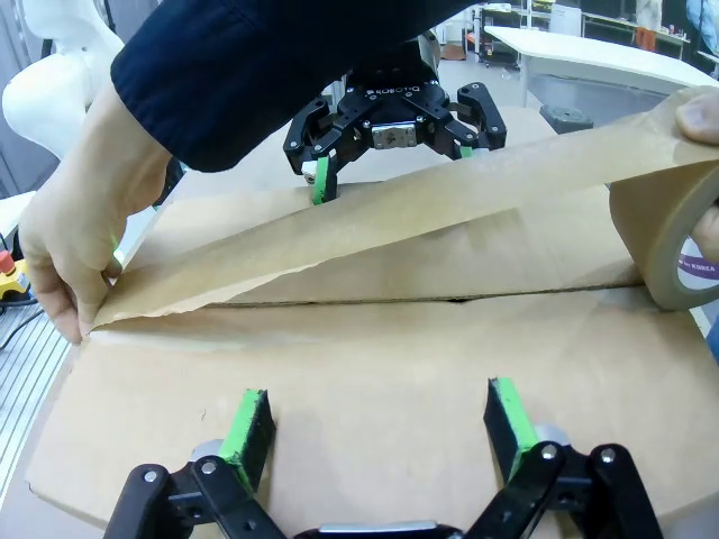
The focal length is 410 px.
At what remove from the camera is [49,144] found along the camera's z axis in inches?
17.99

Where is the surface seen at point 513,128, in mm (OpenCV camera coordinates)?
(255, -250, 611)

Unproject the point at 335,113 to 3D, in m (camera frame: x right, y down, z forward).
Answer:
(-0.018, -0.121, 0.280)

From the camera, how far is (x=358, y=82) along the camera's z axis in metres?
0.284

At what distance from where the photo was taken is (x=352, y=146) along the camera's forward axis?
0.280 m

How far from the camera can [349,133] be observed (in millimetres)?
271

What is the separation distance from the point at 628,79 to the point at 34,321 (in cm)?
174.3

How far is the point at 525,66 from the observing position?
46.91 inches

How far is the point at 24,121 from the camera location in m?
0.399

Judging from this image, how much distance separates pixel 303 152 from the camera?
27.3 centimetres

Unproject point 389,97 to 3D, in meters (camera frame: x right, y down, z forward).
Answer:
(0.021, -0.135, 0.279)

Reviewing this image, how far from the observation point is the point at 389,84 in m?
0.287

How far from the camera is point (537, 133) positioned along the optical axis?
0.592 meters

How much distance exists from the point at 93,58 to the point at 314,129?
48.1 centimetres
